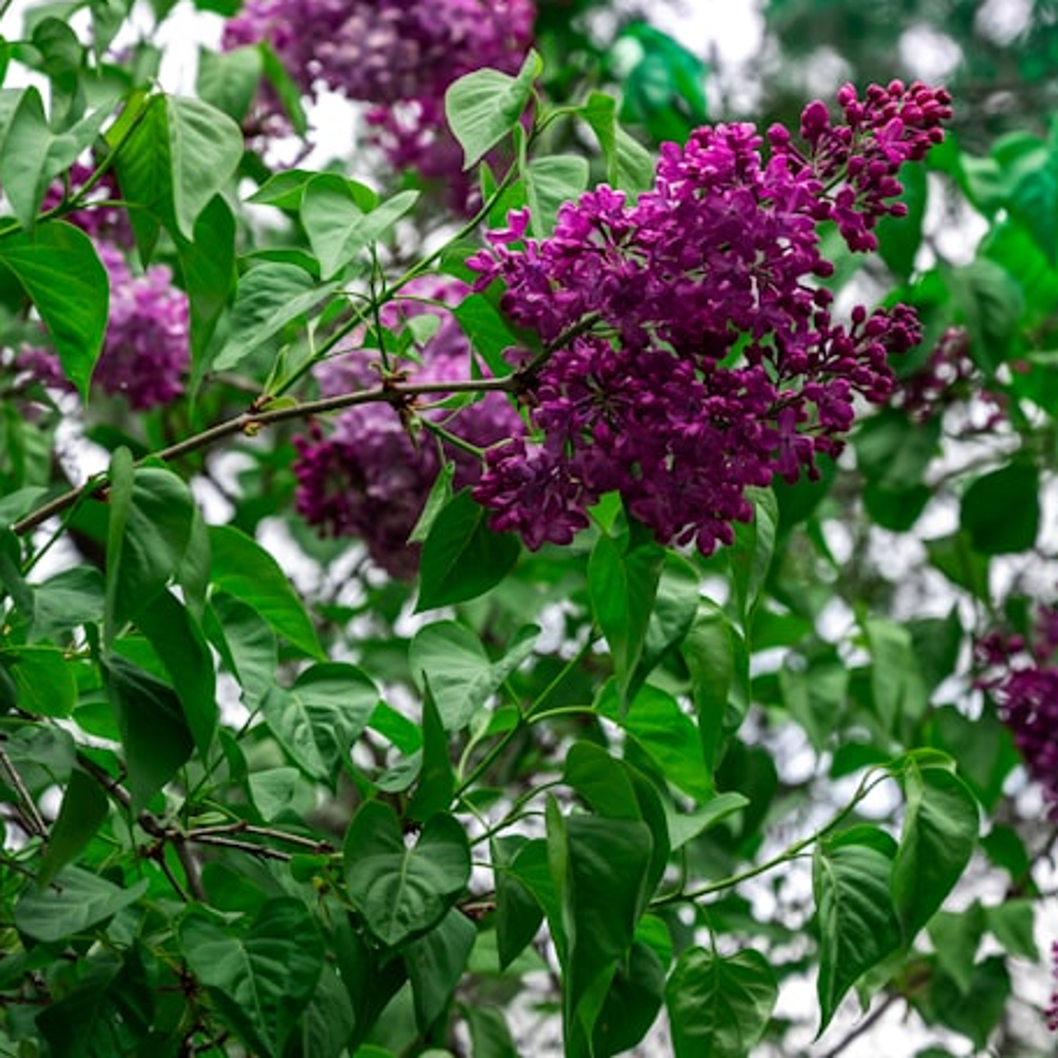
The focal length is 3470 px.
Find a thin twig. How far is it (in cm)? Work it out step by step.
Pixel: (274, 414)
Edge pixels: (17, 523), (518, 372)
Span in pixels = sqrt((518 - 17)**2 + (523 - 372)**2) = 523 px
Real span ~ 15.9 cm
Depth = focal length * real span / span in pixels = 3470 * 15.9 / 523 = 105.5 cm
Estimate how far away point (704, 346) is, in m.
1.014
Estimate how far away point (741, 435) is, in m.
1.019
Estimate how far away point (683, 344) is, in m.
1.015
